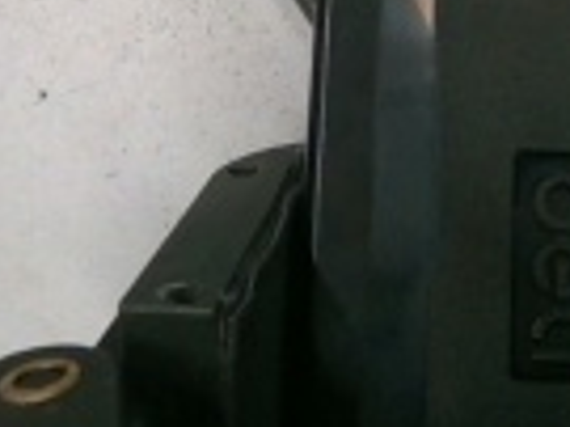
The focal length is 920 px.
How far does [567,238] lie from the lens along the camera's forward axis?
0.071 m

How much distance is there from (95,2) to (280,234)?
0.223ft

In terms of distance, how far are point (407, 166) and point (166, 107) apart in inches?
2.26

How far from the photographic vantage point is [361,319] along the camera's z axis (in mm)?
73

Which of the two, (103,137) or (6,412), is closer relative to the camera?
(6,412)

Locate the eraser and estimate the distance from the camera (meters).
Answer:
(559,162), 0.071 meters

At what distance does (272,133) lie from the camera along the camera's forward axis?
12.1cm

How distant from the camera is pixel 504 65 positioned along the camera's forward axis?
0.241 ft

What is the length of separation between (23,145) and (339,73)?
0.063 metres

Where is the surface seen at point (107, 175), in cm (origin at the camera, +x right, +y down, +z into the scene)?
(-2.2, -0.5, 12.4)

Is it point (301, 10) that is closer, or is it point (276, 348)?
point (276, 348)

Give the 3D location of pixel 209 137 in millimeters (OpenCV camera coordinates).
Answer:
(-9, -10, 123)

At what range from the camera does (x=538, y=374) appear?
0.228 ft

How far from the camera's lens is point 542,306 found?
0.230 feet

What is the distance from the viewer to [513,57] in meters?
0.073

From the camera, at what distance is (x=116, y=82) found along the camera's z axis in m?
0.126

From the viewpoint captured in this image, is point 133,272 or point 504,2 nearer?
point 504,2

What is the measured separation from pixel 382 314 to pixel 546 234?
14 mm
